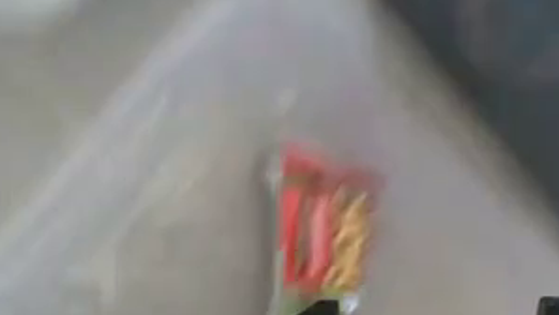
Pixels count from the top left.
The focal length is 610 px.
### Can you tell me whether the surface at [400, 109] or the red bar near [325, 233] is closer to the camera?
red bar near [325, 233]

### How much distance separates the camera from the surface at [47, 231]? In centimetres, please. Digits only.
20.3

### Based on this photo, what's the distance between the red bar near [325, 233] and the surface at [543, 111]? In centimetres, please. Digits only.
11.4

